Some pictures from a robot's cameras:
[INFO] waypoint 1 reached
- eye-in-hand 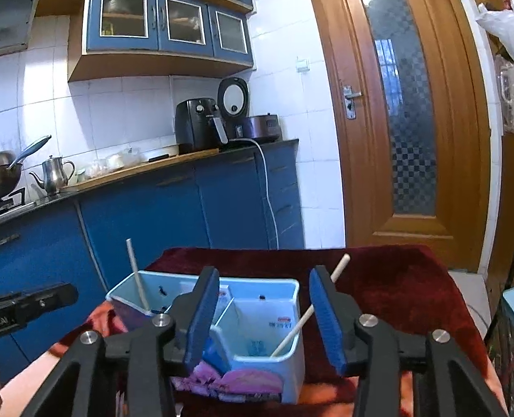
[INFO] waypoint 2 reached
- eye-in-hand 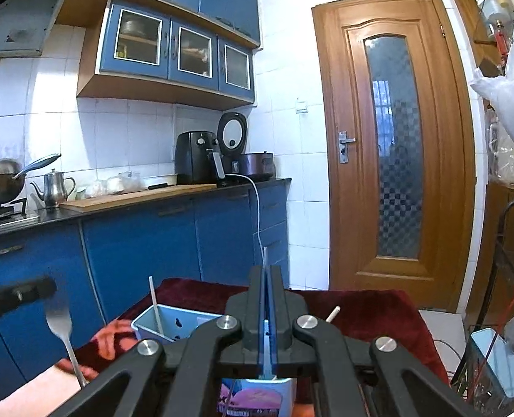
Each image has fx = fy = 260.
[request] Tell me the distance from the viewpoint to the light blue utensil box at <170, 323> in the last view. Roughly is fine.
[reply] It's 30 cm away.
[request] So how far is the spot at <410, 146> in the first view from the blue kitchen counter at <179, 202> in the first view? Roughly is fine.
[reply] ~113 cm
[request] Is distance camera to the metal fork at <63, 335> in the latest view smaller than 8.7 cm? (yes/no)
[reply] no
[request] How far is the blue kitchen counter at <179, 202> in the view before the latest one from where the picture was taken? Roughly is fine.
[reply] It's 90 cm away.
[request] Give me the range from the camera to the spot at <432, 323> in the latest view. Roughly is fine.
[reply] I'd estimate 108 cm.
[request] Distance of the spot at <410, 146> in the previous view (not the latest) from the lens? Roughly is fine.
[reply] The depth is 111 cm.
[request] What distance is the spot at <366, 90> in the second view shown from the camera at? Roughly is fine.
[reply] Close to 122 cm.
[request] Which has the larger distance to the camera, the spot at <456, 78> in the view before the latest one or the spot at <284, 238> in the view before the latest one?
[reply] That would be the spot at <284, 238> in the view before the latest one.
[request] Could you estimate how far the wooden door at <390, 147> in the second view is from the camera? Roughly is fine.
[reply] 122 cm, roughly.
